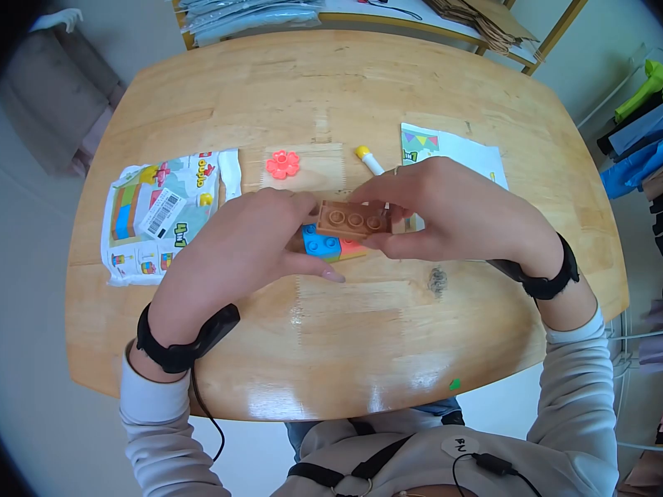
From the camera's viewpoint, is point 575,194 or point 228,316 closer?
point 228,316

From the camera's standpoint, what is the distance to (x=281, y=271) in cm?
18.5

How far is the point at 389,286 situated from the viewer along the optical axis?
0.276 meters

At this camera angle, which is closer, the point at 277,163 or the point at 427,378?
the point at 427,378

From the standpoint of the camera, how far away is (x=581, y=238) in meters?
0.309

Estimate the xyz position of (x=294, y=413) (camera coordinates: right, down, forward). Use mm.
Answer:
(-42, 174, 229)

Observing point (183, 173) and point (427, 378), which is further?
point (183, 173)

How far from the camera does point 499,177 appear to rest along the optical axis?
325mm

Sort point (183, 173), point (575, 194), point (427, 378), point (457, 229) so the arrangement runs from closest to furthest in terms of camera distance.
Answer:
point (457, 229), point (427, 378), point (183, 173), point (575, 194)

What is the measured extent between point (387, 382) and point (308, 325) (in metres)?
0.107

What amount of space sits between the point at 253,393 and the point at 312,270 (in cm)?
15.3

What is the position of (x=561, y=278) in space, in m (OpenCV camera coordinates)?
(0.181, 0.022, 0.139)

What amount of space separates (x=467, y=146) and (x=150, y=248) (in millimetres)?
456

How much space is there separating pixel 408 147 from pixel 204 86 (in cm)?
37.4

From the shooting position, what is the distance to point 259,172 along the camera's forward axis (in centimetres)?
30.3

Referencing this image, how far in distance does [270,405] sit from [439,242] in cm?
23.1

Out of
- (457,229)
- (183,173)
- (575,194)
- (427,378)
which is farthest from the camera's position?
(575,194)

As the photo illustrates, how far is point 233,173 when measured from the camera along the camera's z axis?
28.9 cm

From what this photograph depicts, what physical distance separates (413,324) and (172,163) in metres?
0.359

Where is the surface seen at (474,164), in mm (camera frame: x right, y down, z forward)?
(215, -131, 328)

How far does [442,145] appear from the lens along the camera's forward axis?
0.332 metres

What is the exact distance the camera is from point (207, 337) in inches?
7.77

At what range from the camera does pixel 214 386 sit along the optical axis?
23.2cm
